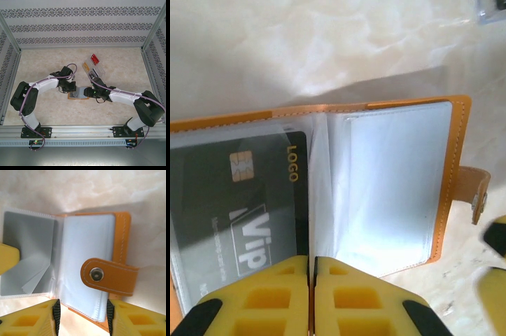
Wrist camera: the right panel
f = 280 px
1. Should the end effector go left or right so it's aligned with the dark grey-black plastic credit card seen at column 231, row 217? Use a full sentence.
Measured against the claw, the dark grey-black plastic credit card seen at column 231, row 217 lies left.
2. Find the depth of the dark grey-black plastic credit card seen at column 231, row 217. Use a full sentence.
The camera is separated from the dark grey-black plastic credit card seen at column 231, row 217 by 10.9 cm.
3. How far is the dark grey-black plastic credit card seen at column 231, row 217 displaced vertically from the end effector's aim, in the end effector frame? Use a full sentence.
In the wrist view, the vertical jog that puts the tool tip in line with the dark grey-black plastic credit card seen at column 231, row 217 is 0.7 cm up.
